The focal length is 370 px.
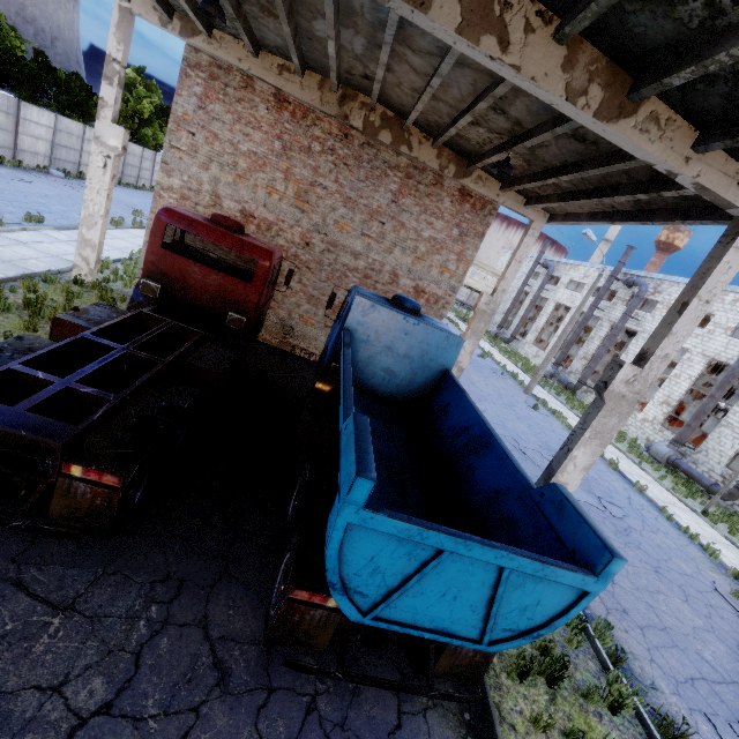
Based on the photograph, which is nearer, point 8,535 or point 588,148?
point 8,535

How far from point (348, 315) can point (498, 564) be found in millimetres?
5994

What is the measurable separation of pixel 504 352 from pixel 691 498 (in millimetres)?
21511

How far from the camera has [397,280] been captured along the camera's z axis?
525 inches

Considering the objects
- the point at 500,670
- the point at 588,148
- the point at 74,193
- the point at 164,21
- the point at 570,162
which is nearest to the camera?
the point at 500,670

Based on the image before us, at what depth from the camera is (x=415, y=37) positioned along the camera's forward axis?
6.80 metres

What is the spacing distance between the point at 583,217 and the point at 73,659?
1346 cm

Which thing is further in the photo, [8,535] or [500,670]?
[500,670]

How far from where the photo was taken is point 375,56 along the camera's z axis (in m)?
8.19

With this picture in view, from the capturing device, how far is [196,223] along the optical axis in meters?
8.80

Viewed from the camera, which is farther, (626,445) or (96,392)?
(626,445)

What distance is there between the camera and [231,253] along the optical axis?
12633mm

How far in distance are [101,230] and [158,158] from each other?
36.2 m

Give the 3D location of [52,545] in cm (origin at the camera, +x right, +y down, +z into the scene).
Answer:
(-403, 224, 470)

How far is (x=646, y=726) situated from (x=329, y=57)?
14.0 metres

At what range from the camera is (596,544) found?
3.73 m

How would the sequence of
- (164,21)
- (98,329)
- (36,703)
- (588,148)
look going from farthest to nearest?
(164,21) → (588,148) → (98,329) → (36,703)

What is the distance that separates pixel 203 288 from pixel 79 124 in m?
29.6

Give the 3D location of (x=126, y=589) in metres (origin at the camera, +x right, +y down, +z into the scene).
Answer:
(-3.02, 2.74, 4.60)

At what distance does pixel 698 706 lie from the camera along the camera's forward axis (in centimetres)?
670

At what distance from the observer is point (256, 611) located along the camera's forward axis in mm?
5008

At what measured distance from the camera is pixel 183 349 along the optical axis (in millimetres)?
7176

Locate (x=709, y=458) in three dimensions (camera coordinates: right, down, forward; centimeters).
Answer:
(1951, 514, 2120)
